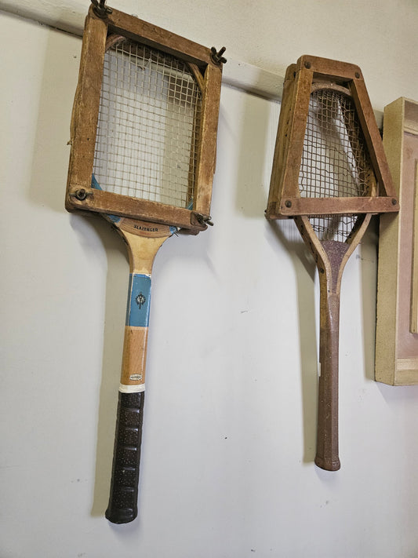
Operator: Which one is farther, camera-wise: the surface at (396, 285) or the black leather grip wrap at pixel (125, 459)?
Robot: surface at (396, 285)
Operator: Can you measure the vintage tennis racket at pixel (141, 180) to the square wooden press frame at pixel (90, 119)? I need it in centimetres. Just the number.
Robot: 11.7
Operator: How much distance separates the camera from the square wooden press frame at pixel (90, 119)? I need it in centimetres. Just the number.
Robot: 57.3
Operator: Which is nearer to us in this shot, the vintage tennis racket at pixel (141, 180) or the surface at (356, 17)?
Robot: vintage tennis racket at pixel (141, 180)
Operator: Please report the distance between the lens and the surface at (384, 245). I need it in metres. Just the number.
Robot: 0.829
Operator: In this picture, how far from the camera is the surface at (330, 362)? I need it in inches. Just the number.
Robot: 28.3
